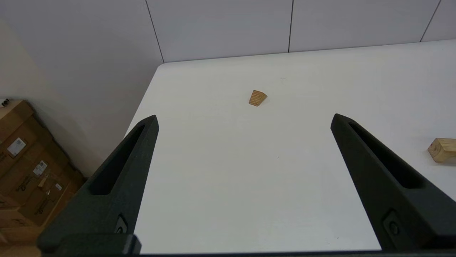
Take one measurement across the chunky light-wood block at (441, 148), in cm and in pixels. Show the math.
Real span ≈ 3.9 cm
Endpoints: (441, 138), (441, 162)
Span in pixels = 162 − 138 = 24 px
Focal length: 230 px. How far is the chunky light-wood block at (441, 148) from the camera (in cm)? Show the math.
Distance = focal length × real span ÷ span in pixels = 230 × 3.9 ÷ 24 = 37.4 cm
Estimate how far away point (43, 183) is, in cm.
98.5
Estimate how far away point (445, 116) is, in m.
0.46
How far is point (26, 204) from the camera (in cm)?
91.0
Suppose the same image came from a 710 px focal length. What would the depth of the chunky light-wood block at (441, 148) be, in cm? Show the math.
Distance = focal length × real span ÷ span in pixels = 710 × 3.9 ÷ 24 = 115.4 cm
